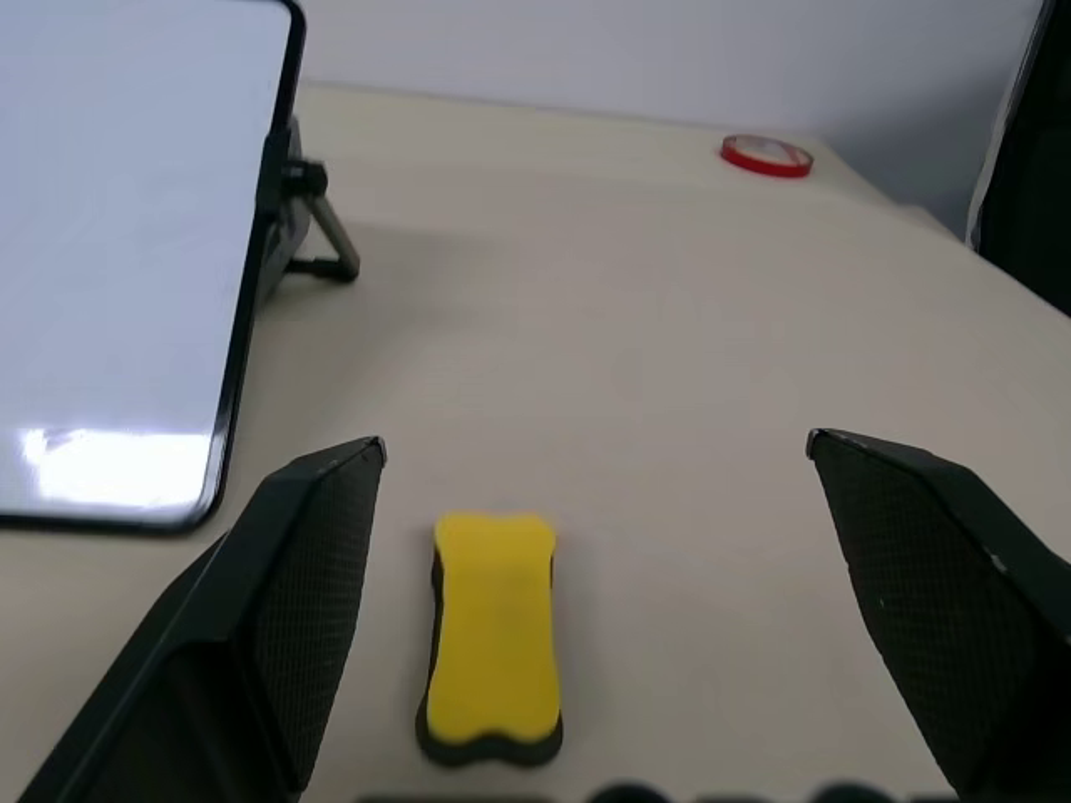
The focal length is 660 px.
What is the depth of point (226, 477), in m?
0.204
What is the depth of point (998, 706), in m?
0.063
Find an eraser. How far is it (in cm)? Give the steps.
Position in the image: (489, 636)
Opposite edges: (489, 516), (489, 760)
Apparent span = 760 - 516 = 244 px
True span ~ 6.6 cm
Distance = focal length * true span / apparent span = 660 * 6.6 / 244 = 17.9 cm
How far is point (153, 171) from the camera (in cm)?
22.4
